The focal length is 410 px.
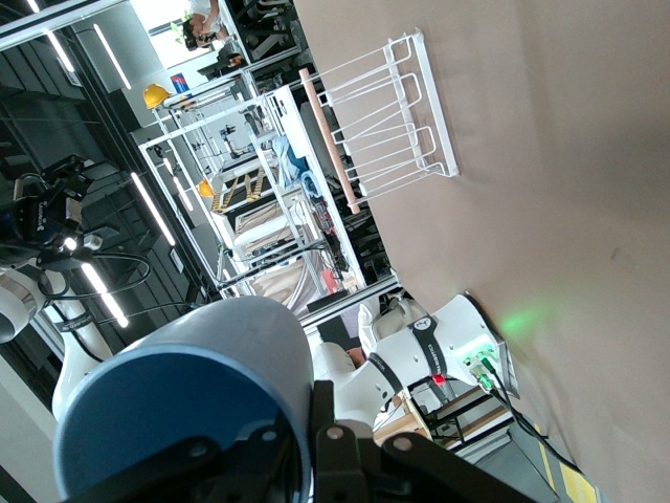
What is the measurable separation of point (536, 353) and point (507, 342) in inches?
3.98

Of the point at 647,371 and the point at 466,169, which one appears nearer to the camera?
the point at 647,371

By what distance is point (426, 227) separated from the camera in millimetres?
993

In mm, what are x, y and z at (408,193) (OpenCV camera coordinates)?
(177, -149, 1011)

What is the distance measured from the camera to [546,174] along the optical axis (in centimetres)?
47.3

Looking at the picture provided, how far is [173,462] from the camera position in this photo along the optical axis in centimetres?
10.3

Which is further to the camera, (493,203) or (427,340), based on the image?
(427,340)

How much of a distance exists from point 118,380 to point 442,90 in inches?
24.11

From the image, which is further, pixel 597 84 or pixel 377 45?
pixel 377 45

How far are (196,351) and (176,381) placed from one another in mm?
69

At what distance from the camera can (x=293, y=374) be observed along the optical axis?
14.3 cm

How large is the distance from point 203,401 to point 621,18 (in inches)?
15.58

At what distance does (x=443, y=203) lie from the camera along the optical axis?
0.826 metres

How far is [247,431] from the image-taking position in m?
0.192

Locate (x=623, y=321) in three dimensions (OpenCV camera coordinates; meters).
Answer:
(0.325, 0.077, 0.456)

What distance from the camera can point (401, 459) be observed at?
0.104 meters

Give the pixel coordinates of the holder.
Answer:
[389,114]

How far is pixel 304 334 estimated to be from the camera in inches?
7.52
